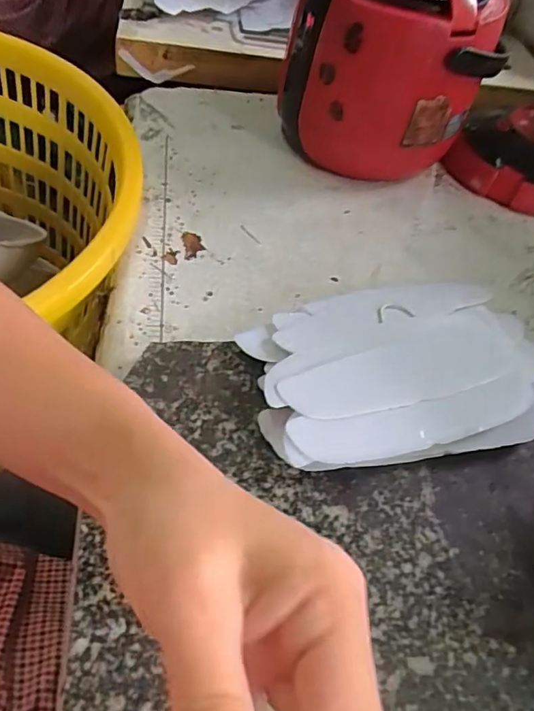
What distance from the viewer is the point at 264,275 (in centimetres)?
45.1

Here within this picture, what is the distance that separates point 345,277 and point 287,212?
90mm

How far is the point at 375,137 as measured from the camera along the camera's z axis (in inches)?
19.90

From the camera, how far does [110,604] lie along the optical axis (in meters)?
0.27

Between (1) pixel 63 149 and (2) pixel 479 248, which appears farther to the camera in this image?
(1) pixel 63 149

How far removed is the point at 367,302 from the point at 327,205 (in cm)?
15.5

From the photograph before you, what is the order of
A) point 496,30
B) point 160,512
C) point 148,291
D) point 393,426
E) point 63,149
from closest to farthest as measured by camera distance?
point 160,512 < point 393,426 < point 148,291 < point 496,30 < point 63,149

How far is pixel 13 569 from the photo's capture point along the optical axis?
378 millimetres

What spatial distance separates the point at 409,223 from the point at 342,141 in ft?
0.33

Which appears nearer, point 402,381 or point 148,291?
point 402,381

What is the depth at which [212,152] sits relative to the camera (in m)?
0.55

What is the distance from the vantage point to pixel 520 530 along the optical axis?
33.0 cm

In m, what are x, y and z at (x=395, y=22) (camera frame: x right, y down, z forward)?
(0.103, -0.270, 0.444)

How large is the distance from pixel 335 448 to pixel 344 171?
0.33 m

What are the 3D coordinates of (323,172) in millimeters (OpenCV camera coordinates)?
(56, -184, 550)

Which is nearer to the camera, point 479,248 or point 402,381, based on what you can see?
point 402,381

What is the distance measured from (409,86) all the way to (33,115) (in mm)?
396

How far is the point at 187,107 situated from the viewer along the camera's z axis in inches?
23.05

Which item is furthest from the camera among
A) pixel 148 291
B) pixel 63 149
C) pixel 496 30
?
pixel 63 149

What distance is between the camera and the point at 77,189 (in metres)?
0.61

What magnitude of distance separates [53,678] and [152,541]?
0.27 meters

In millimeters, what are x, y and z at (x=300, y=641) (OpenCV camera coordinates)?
(8, 70, 135)

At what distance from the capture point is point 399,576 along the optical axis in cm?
30.1
